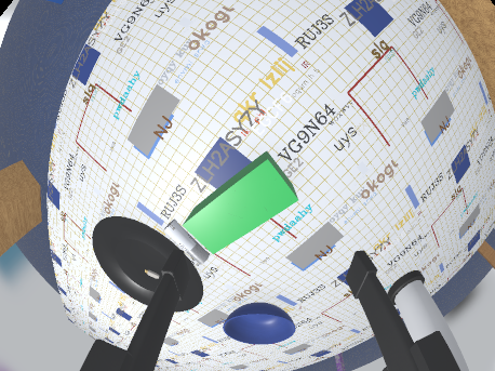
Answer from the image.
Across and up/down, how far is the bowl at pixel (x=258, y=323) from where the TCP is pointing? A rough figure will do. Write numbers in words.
Left by one millimetre / down by two hundred seventy-eight millimetres.
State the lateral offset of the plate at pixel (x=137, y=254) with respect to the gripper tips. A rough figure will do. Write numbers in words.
Left by two hundred eight millimetres.
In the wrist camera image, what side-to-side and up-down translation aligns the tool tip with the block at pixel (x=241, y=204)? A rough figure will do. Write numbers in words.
Left by twenty-four millimetres / up by five millimetres.
